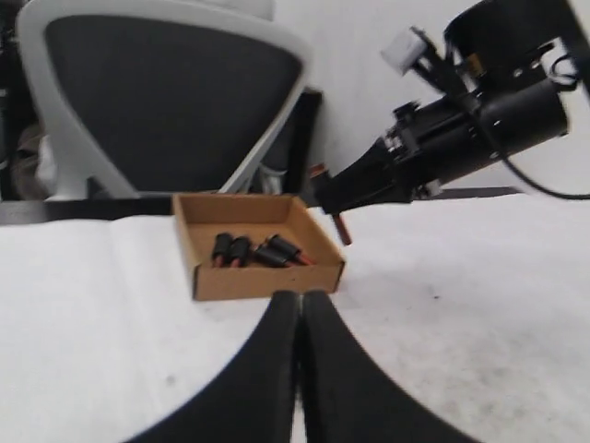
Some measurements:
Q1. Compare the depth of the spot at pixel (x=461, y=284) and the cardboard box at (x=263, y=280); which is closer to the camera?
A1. the cardboard box at (x=263, y=280)

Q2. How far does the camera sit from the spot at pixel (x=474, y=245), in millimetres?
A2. 634 mm

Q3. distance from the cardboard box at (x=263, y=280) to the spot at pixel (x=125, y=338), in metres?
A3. 0.128 m

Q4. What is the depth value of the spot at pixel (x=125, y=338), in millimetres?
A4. 366 mm

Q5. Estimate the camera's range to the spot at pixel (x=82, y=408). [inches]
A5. 12.0 in

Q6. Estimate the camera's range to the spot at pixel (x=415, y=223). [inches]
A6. 26.2 in

